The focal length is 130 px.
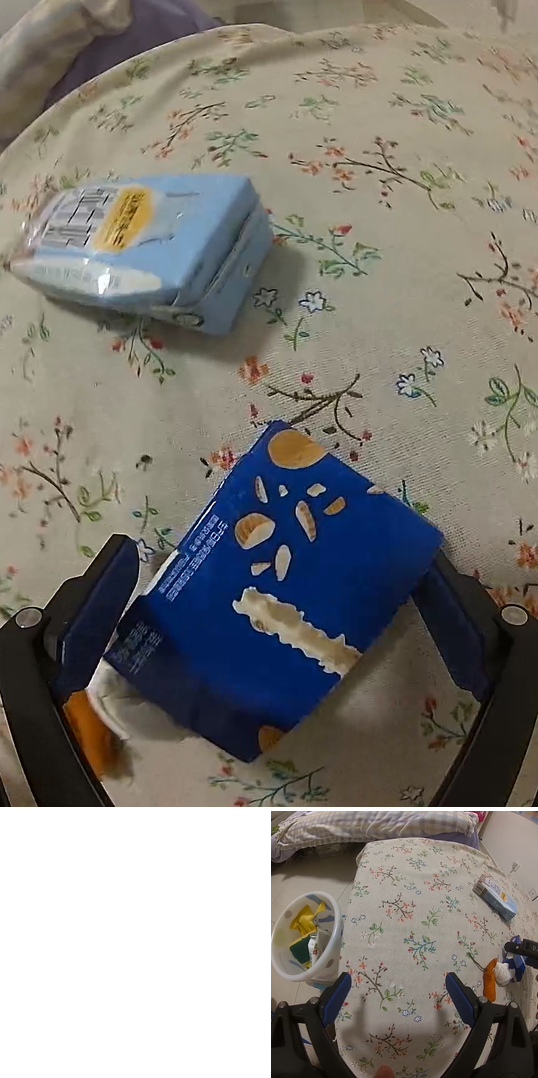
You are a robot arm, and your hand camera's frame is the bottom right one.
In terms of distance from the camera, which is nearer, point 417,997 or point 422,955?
point 417,997

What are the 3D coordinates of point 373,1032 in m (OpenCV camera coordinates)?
(-0.037, 0.112, 0.129)

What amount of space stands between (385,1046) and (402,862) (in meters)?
0.330

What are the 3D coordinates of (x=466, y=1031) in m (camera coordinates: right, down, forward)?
(0.095, 0.130, 0.140)

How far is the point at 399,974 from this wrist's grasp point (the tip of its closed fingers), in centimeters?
2.9

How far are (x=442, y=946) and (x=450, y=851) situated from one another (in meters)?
0.304

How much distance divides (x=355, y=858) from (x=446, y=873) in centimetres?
74.3

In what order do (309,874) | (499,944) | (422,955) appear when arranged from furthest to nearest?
(309,874) > (499,944) > (422,955)

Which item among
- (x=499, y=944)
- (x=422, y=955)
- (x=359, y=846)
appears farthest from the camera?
(x=359, y=846)

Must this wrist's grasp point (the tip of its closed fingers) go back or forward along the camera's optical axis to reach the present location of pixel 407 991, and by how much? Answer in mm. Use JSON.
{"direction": "forward", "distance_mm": 21}

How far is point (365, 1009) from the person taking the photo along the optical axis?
0.140m

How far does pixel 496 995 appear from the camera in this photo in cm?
16.5

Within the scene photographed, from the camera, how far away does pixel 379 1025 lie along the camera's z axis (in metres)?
0.133

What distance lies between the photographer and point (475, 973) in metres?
0.173

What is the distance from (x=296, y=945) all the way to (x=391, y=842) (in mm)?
364

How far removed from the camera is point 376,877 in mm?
220

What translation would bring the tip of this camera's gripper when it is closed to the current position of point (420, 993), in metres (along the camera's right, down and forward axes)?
(0.028, 0.033, 0.022)

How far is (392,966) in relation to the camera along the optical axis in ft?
0.530

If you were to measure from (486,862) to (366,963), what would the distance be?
48.4cm

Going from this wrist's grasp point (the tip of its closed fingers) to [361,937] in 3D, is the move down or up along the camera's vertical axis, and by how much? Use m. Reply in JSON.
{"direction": "up", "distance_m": 0.041}

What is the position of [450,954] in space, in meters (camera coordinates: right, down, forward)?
(0.067, 0.015, 0.178)

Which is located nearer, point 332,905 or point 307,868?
point 332,905

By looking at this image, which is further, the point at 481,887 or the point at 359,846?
the point at 359,846

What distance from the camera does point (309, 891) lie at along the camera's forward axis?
0.536 metres

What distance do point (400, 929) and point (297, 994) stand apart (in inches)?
21.10

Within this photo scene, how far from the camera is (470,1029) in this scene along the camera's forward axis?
0.462 feet

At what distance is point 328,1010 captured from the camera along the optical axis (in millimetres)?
62
